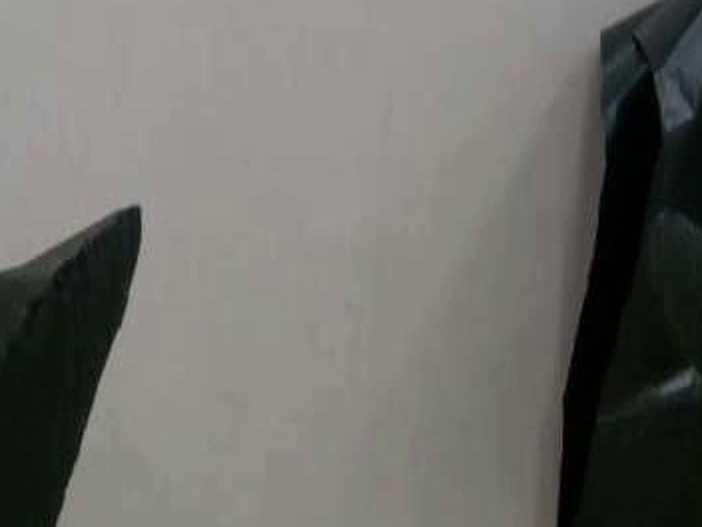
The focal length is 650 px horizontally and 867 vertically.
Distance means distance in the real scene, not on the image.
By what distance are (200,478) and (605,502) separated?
0.289 meters

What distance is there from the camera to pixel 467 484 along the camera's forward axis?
492mm

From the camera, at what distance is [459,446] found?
1.594ft

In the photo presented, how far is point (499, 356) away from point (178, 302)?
0.234 m

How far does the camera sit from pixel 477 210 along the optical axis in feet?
1.470

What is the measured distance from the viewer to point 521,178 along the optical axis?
44.3cm

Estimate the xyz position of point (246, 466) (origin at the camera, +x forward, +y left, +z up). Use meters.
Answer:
(0.494, 0.080, -0.115)

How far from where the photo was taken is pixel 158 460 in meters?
0.495

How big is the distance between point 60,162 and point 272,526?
0.841ft

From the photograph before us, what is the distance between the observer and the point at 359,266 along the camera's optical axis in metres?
0.459

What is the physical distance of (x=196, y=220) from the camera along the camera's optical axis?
1.492 feet

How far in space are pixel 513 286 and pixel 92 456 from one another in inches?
12.97

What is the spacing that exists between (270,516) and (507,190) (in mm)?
256

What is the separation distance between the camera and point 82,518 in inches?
20.00

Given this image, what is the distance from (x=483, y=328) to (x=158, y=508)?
27.0 centimetres

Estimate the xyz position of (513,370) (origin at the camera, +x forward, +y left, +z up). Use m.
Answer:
(0.472, -0.117, -0.058)

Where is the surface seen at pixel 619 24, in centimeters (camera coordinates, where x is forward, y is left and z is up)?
(40.3, -16.8, 11.2)

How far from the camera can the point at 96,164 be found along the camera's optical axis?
448 millimetres
